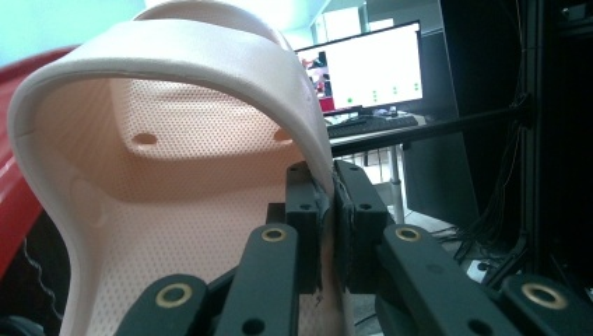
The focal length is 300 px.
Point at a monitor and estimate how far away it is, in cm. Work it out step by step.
Position in the image: (362, 66)
Edge pixels: (357, 36), (373, 105)
Span in the image = sqrt((373 - 357)**2 + (105 - 36)**2) = 71 px
True span ~ 33.9 cm
Distance from the camera = focal length * true span / span in the image = 300 * 33.9 / 71 = 143.2 cm
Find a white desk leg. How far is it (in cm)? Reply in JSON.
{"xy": [396, 182], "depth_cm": 163.7}
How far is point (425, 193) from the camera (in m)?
1.722
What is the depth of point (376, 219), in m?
0.078
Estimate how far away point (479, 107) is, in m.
1.106
